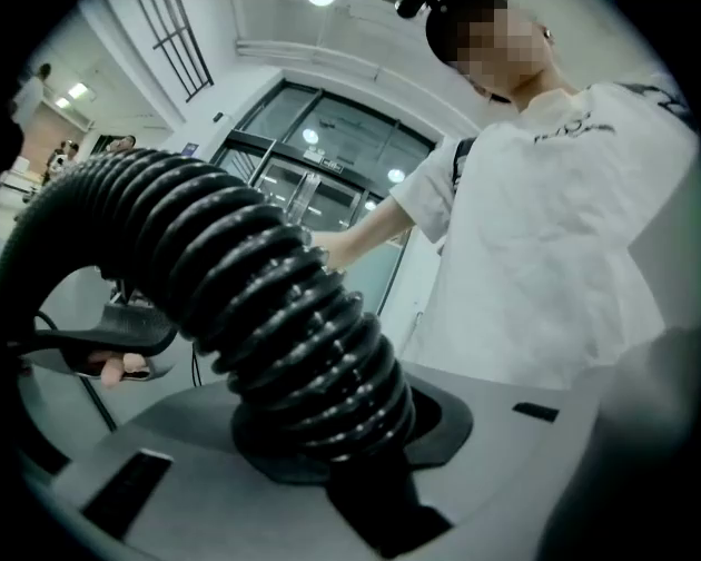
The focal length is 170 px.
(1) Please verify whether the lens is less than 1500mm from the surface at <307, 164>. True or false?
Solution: False.
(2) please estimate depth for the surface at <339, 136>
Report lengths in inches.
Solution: 100.3in.
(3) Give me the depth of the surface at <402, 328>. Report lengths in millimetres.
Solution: 2521mm.
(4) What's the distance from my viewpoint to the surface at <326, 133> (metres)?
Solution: 2.497m.
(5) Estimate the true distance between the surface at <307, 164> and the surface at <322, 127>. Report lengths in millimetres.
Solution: 1031mm.
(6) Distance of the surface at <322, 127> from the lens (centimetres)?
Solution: 247.3cm.
